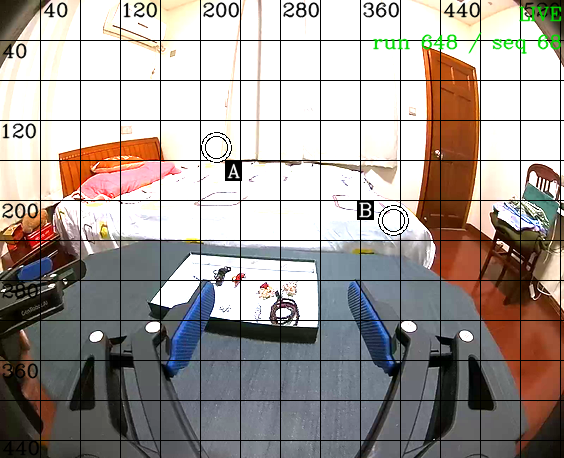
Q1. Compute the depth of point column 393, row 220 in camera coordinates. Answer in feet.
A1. 2 ft

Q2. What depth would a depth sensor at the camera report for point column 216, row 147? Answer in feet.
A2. 7 ft

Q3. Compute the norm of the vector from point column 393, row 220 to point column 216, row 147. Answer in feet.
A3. 6 ft

